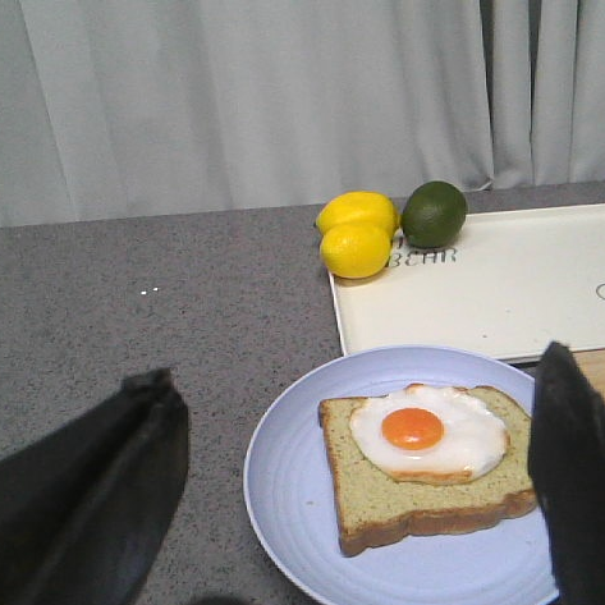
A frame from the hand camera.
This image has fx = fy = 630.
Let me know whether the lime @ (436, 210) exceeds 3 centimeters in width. Yes
